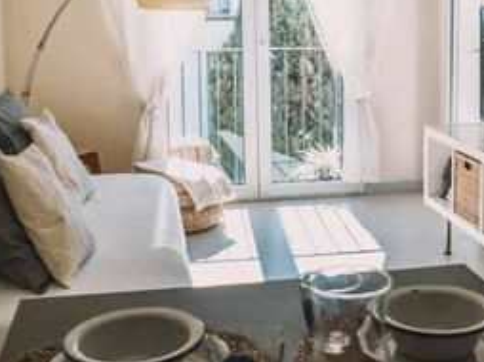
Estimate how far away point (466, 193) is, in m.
3.891
